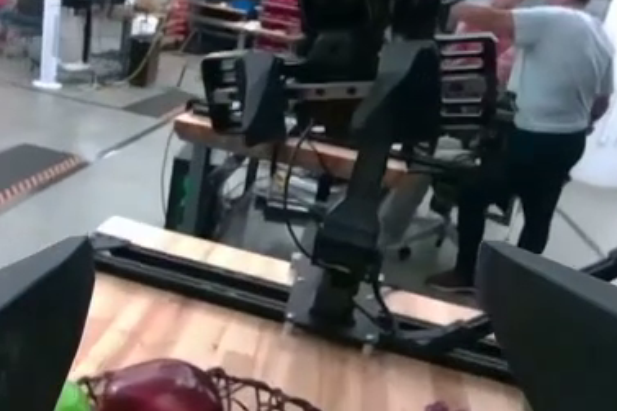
Question: Give the lateral move that would center the gripper on the red fruit at pixel (156, 410). Use a full sentence.
Answer: To line the gripper up with the red fruit at pixel (156, 410), it needs to move 0.072 m to the left.

Question: What depth would a depth sensor at the camera report for the red fruit at pixel (156, 410)? Use a full sentence.
Answer: The estimated depth of the red fruit at pixel (156, 410) from the camera is 0.350 m.

